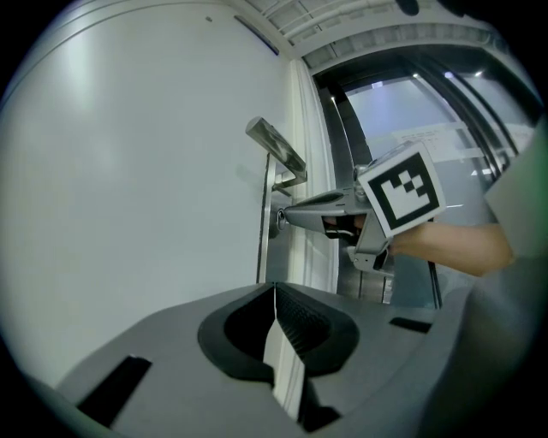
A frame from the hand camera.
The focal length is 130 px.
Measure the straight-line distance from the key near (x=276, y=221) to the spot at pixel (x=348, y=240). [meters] 0.114m
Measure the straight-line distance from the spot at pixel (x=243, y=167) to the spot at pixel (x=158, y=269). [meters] 0.167m
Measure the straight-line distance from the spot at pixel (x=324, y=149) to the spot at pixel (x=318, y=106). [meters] 0.298m
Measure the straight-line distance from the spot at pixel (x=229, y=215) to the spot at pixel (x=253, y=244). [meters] 0.054m
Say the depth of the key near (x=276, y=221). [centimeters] 21.4cm
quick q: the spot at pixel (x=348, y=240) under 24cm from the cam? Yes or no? Yes
